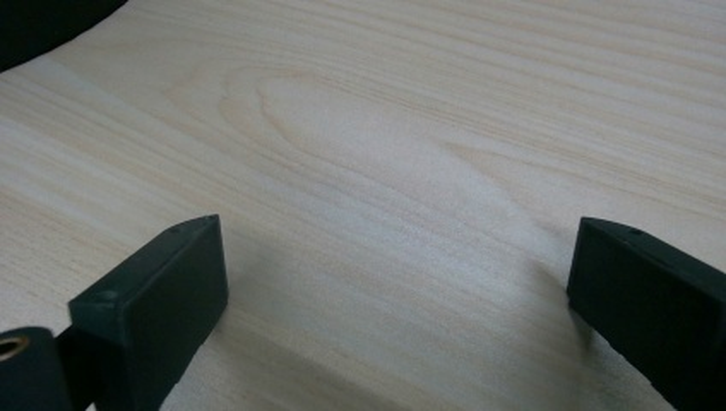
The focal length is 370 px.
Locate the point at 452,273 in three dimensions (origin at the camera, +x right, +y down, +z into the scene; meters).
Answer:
(0.025, 0.018, 0.100)

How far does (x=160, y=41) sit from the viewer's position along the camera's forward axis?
14.4 cm

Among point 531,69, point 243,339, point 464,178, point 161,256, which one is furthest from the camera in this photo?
point 531,69

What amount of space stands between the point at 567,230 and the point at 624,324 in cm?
4.0

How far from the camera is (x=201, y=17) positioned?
0.492ft

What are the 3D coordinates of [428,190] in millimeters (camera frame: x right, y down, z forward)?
(20, -4, 112)

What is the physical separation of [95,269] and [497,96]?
0.445 feet

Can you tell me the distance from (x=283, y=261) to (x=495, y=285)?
2.27 inches

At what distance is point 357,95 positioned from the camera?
13.0 centimetres

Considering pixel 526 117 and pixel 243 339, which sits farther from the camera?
pixel 526 117

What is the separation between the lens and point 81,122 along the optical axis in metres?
0.125

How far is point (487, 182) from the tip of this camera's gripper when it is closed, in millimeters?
32

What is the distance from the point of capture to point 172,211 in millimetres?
109

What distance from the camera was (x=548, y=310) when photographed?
0.096m

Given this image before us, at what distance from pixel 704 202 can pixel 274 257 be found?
127 millimetres

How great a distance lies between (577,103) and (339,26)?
9.3cm

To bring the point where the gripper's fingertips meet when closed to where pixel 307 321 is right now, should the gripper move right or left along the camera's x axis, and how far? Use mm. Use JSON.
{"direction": "left", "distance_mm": 23}

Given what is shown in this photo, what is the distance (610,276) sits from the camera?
0.240 ft

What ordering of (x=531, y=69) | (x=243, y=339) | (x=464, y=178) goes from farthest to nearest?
(x=531, y=69), (x=464, y=178), (x=243, y=339)

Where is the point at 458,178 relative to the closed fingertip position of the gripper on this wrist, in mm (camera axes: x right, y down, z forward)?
(21, -14, 2)

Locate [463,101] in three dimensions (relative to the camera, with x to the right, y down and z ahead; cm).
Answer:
(3.5, -3.6, 12.8)

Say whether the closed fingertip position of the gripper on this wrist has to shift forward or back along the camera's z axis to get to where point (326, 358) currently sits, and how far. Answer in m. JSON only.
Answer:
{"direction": "back", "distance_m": 0.022}

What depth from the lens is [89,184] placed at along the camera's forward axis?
0.114 m

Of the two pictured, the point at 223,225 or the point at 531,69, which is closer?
the point at 223,225

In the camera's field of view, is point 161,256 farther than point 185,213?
No

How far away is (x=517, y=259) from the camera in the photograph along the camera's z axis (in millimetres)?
102
